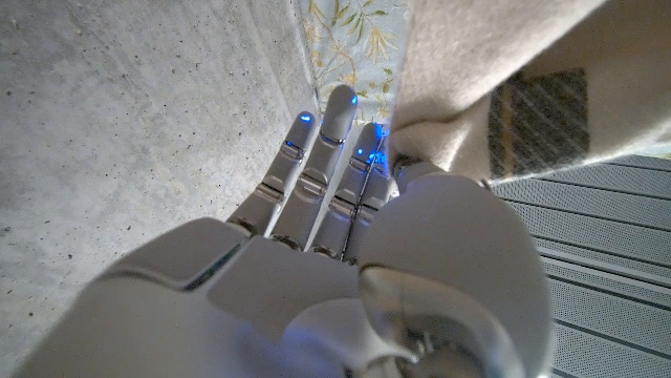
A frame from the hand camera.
Operator: Depth to the point at (591,188), please. A rough figure will do.
Robot: 1349 mm
Operator: Depth reading at the point at (607,349)? A rough figure will do.
Robot: 1025 mm
Operator: The point at (598,331) is how far from the camera? A rough figure will do.
Robot: 1061 mm
Operator: Answer this for the image: the point at (587,322) closer to the camera than the point at (266,134)?
Robot: no
Operator: Given the point at (611,177) and the point at (123,247), return the one farther from the camera.
Robot: the point at (611,177)
